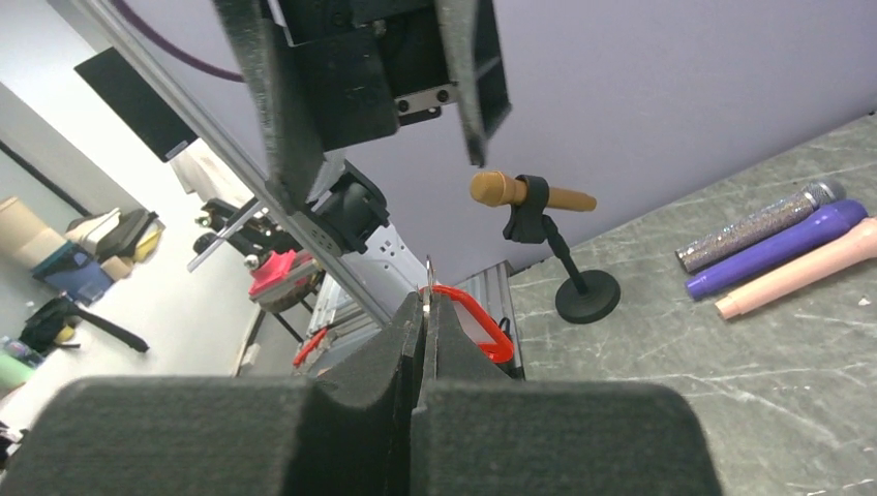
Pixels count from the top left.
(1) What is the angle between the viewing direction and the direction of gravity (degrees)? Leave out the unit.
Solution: 61
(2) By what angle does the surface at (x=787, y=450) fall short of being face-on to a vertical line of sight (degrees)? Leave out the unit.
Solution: 0
